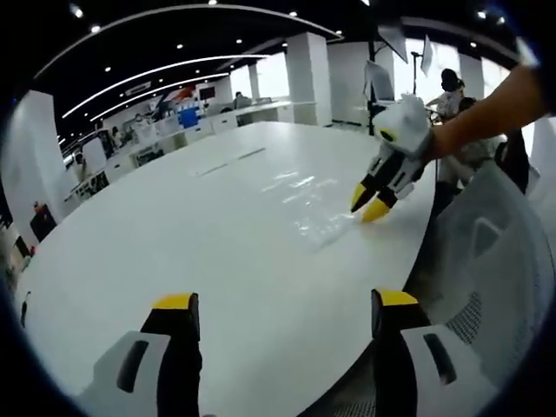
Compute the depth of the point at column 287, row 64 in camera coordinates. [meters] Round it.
3.86 meters

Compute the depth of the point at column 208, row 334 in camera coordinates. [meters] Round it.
0.16 meters

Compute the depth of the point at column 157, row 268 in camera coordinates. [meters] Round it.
0.25 meters

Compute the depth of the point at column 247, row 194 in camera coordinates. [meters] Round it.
0.41 meters

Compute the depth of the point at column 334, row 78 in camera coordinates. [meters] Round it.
3.71 meters

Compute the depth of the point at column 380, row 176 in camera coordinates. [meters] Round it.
0.26 meters

